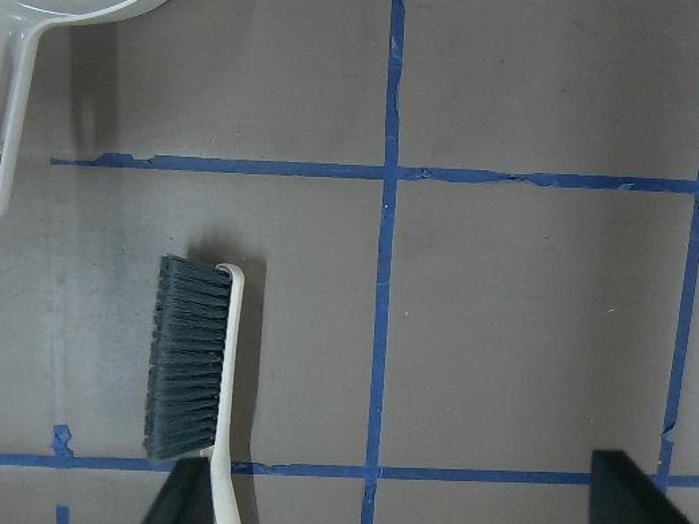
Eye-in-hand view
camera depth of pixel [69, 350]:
48.2 cm.
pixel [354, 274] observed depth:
47.5 cm.
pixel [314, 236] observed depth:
47.0 cm.
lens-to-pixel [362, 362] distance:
48.8 cm.
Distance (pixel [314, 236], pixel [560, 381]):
22.4 cm.
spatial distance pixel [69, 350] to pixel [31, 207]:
11.3 cm.
